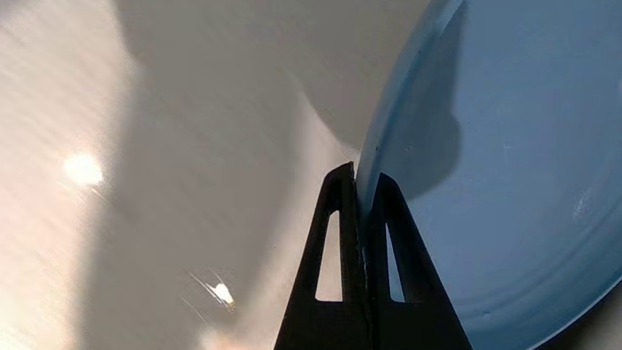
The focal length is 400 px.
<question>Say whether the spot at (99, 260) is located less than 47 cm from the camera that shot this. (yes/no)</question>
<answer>yes</answer>
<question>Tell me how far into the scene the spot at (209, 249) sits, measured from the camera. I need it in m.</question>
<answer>about 0.241 m</answer>
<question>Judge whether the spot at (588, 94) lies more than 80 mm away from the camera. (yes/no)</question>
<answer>yes</answer>
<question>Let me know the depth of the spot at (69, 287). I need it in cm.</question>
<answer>about 20.8 cm</answer>
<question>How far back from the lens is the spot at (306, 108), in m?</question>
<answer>about 0.259 m</answer>
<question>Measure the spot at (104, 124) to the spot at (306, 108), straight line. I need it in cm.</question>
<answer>about 11.6 cm</answer>
